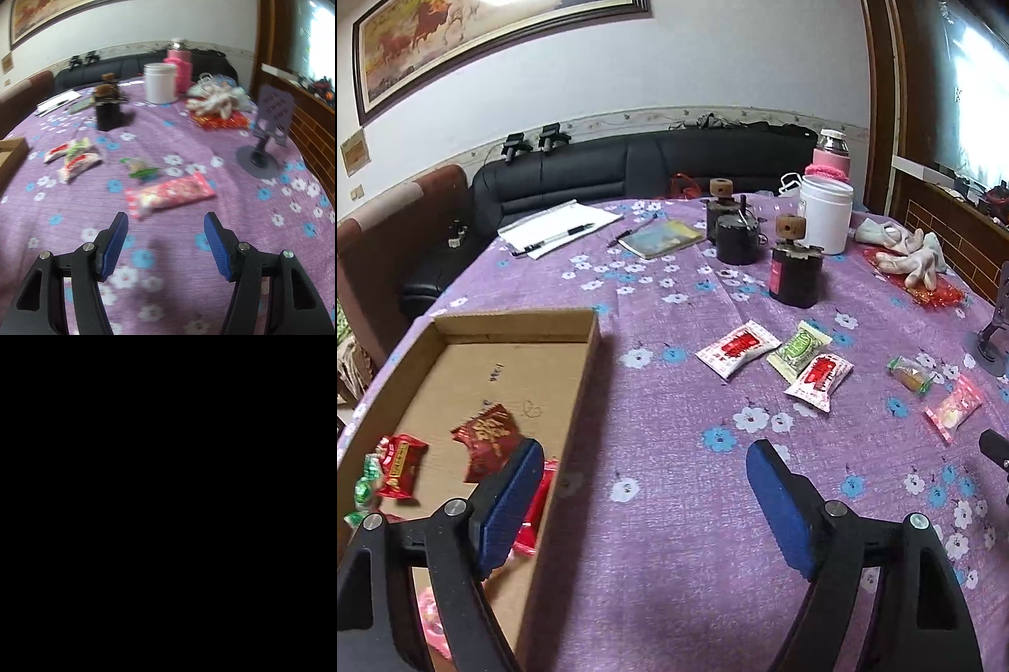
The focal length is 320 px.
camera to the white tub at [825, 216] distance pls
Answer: 15.6 inches
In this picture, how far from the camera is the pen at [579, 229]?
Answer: 20.4 inches
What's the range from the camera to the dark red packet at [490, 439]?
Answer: 7.0 inches
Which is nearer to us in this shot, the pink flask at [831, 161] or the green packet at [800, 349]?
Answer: the green packet
